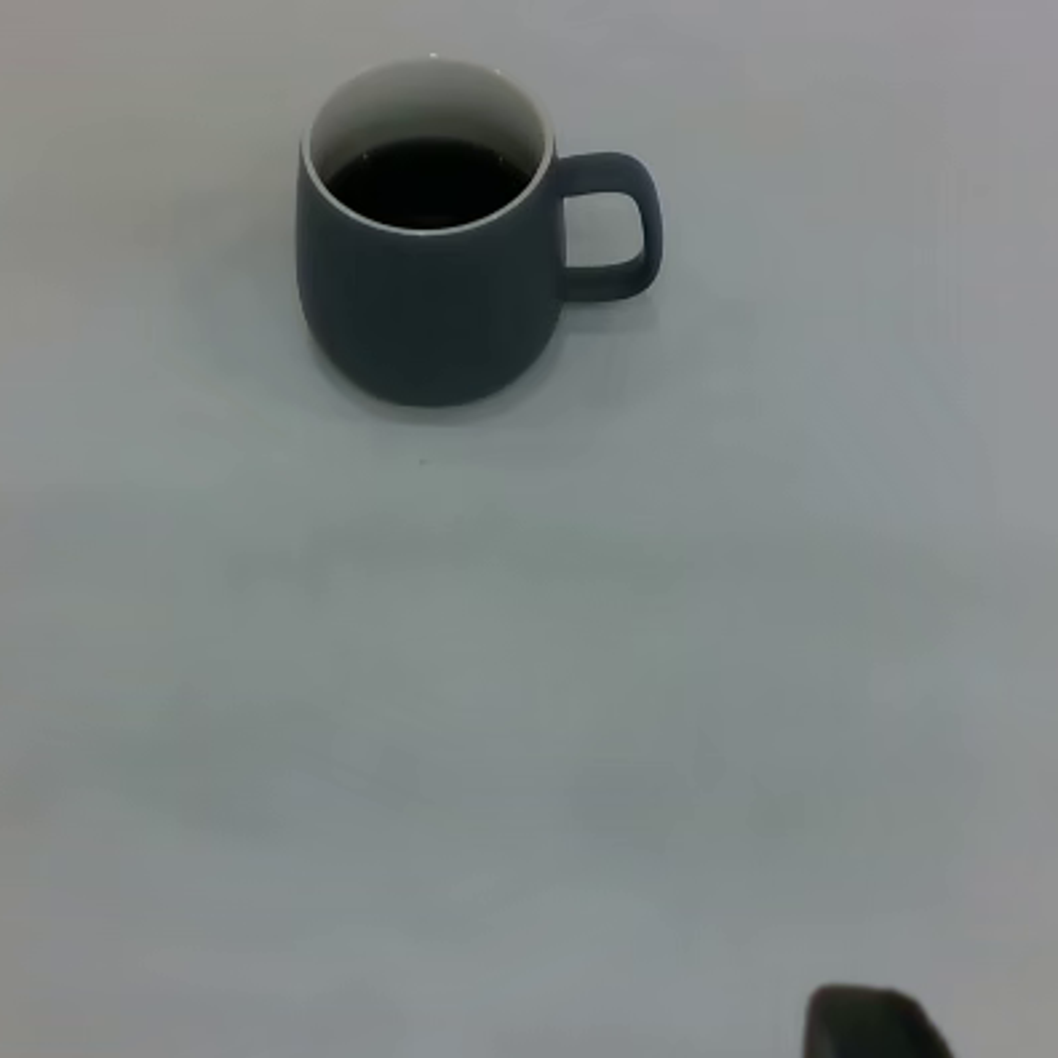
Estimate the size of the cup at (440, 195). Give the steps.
Physical size ≈ 11.1 cm
Opposite edges: (359, 77), (544, 348)
Size in pixels = sqrt((544 - 359)^2 + (348 - 77)^2) = 328 px
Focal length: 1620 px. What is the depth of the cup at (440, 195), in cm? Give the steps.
Depth = focal length * physical size / size in pixels = 1620 * 11.1 / 328 = 54.8 cm
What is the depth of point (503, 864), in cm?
49.3
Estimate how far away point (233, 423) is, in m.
0.573
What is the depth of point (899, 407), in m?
0.583
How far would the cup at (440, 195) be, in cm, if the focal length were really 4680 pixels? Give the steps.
Depth = focal length * physical size / size in pixels = 4680 * 11.1 / 328 = 158.4 cm
